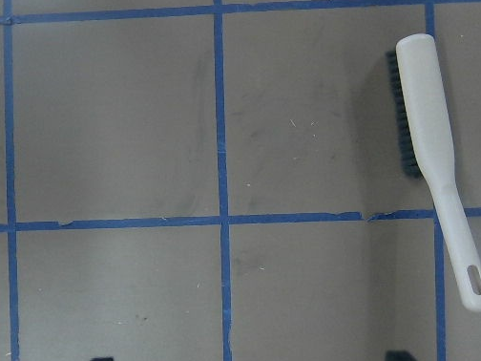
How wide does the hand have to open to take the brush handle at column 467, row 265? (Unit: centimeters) 2.4 centimeters
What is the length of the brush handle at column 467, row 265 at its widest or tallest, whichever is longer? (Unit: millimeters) 120 millimeters
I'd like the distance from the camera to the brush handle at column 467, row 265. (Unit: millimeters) 409 millimeters
